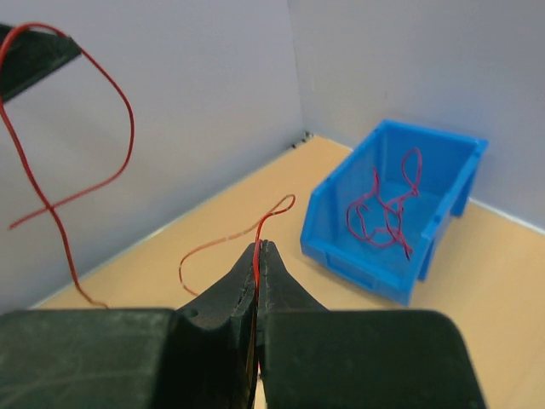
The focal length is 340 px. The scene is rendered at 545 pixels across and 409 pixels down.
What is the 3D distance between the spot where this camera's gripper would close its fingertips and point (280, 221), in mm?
409

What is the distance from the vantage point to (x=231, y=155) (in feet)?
2.25

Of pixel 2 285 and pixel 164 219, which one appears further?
pixel 164 219

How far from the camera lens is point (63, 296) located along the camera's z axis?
52.0 centimetres

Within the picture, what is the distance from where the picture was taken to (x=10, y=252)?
50.0 cm

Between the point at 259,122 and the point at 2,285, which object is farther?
the point at 259,122

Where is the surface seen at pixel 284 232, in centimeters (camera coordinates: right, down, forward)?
(1.7, 4.0, 53.8)

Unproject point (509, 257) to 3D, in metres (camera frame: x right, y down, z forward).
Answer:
(0.309, 0.066, 0.437)

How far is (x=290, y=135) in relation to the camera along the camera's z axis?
767mm

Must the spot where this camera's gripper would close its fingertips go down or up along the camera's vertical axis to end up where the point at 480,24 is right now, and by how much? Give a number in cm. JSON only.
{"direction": "up", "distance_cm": 23.5}

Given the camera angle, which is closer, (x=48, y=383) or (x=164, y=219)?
(x=48, y=383)

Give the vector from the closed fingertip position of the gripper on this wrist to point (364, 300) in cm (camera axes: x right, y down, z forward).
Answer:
(12.1, 9.9, 27.8)

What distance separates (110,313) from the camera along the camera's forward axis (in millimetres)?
34

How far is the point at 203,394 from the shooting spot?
0.05 metres

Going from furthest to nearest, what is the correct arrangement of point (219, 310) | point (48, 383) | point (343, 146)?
point (343, 146) → point (219, 310) → point (48, 383)

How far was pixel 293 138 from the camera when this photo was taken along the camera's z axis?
77.6cm

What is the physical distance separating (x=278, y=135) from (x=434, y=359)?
733 millimetres

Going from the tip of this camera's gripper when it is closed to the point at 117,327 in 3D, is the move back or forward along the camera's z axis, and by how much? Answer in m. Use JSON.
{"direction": "back", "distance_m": 0.116}

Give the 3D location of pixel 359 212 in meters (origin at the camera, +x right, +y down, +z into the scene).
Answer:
(0.133, 0.009, 0.524)

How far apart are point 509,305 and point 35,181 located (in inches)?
25.41

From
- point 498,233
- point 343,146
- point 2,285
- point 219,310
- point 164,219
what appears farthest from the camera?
point 343,146

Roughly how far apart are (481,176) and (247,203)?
374 millimetres

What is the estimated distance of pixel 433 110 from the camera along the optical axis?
500 mm

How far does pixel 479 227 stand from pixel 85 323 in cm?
54.7

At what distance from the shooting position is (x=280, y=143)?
75.8 centimetres

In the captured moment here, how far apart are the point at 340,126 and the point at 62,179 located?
1.647 ft

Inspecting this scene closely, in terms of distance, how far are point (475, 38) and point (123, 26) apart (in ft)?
1.52
